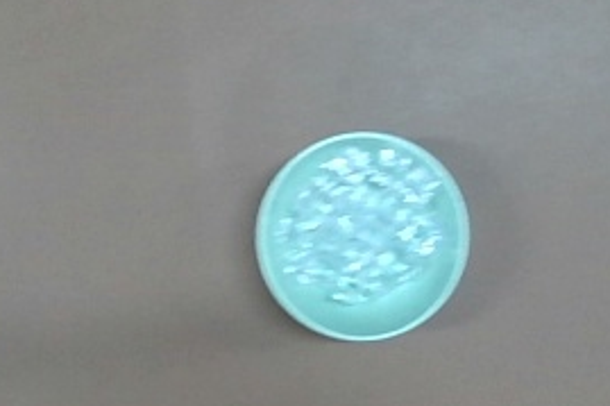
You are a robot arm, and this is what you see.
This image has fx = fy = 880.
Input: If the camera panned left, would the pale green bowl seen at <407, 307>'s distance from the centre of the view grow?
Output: Yes
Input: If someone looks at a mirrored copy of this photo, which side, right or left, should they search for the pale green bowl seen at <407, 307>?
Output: Left
